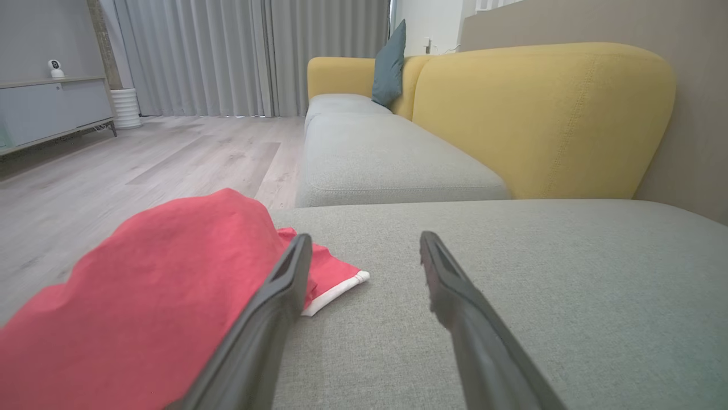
distance camera to point [153, 74] = 3.11 m.
depth at point [434, 35] = 2.04 m.
distance camera to point [176, 158] = 1.87 m.
farther item, point [323, 323] vs point [438, 33] = Point [438, 33].
point [85, 150] z distance from camera = 1.99 m.
point [63, 110] camera distance = 1.83 m.
